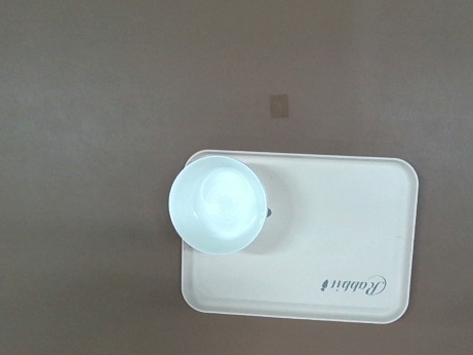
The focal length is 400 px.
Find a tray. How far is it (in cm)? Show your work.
Pixel: (328, 258)
Edges: (294, 317), (303, 155)
Apparent size = √((303 − 294)² + (317 − 155)²) = 162 px
Physical size ≈ 21.8 cm
Depth = focal length × physical size ÷ apparent size = 400 × 21.8 ÷ 162 = 53.8 cm
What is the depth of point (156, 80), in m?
0.520
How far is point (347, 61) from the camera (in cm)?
50.5
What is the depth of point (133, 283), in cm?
55.0
